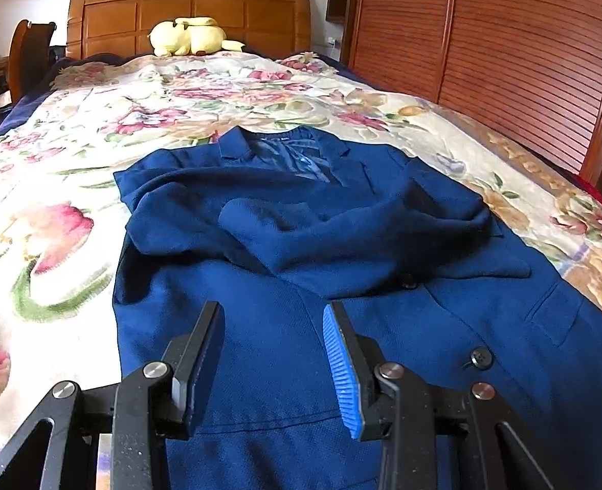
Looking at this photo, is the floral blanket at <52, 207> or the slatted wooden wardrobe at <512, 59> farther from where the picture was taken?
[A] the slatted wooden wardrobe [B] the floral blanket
A
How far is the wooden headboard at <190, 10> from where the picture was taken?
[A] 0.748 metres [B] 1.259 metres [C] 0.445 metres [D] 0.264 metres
B
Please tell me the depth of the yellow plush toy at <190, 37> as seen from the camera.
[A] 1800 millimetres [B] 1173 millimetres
B
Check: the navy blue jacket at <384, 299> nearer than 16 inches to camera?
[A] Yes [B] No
A
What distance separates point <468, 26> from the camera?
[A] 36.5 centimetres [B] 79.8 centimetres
B
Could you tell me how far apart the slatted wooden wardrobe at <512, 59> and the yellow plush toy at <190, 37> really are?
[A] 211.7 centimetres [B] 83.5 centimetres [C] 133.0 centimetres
C
